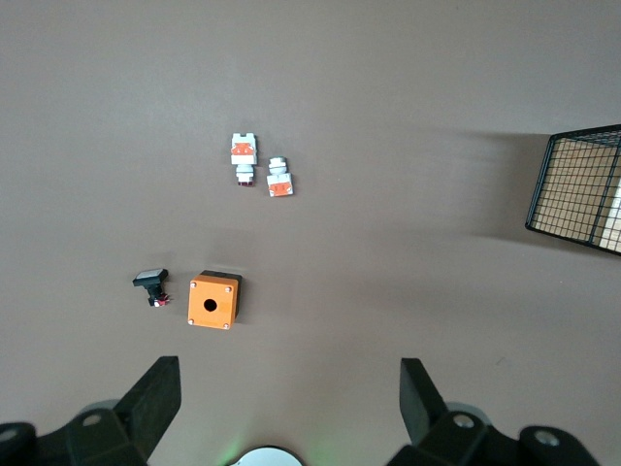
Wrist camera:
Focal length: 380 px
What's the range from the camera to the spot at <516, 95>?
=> 600 mm.
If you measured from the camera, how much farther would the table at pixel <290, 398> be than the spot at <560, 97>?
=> 107 mm.
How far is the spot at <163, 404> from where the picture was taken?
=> 134 mm.
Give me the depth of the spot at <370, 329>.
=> 677 mm.
